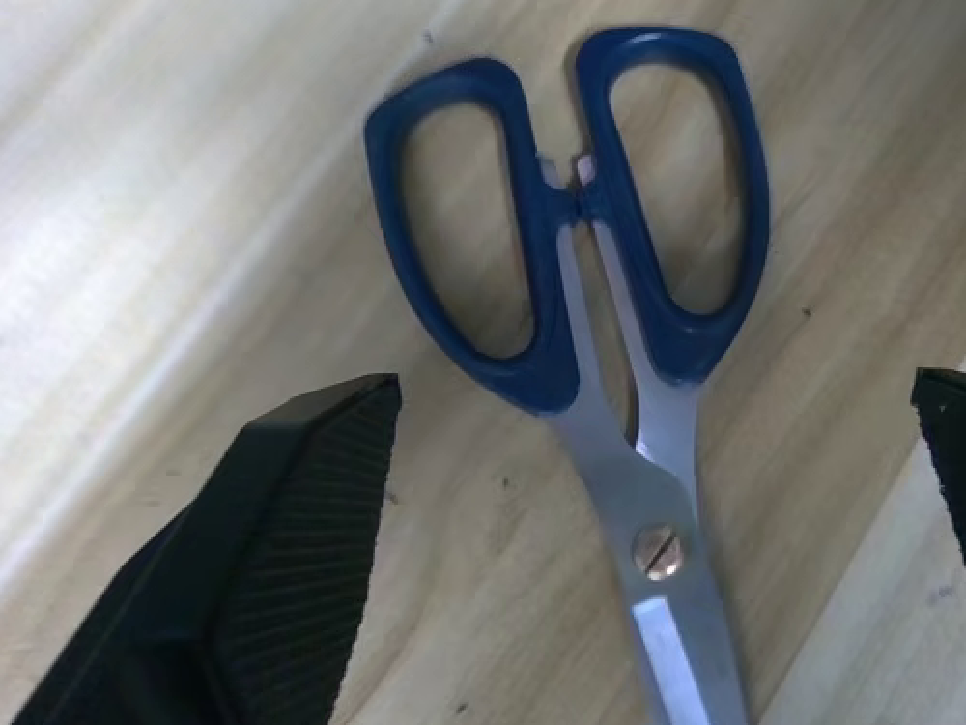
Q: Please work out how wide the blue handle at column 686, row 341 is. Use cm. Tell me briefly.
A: The breadth of the blue handle at column 686, row 341 is about 3.9 centimetres.
